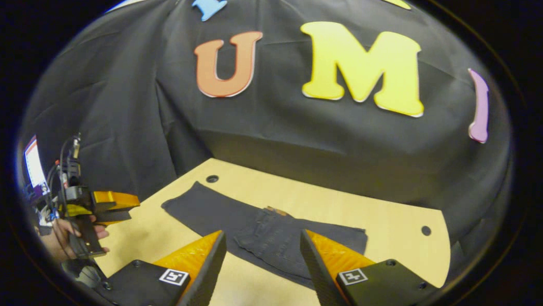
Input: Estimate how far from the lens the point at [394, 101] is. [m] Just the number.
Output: 0.362
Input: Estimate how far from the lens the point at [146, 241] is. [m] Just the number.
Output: 0.317
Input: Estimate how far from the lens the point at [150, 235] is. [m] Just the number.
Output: 0.343
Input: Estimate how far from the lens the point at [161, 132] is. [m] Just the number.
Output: 0.721
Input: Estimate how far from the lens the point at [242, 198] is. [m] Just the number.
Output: 0.556
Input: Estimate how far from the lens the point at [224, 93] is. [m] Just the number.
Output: 0.634
